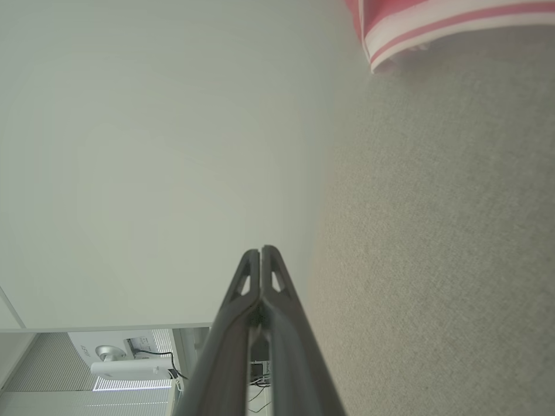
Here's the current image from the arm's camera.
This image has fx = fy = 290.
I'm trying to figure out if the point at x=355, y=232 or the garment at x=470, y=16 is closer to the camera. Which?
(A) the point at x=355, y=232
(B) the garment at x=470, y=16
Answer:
B
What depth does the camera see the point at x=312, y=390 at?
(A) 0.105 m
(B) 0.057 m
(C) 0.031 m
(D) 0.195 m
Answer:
B
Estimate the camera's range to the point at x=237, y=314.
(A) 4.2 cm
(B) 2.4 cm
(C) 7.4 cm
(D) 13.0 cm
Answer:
C
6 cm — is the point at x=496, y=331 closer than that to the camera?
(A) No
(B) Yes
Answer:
A
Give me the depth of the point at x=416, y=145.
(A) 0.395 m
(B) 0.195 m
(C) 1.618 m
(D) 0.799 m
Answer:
B
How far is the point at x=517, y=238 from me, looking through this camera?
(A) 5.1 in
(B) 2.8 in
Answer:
A
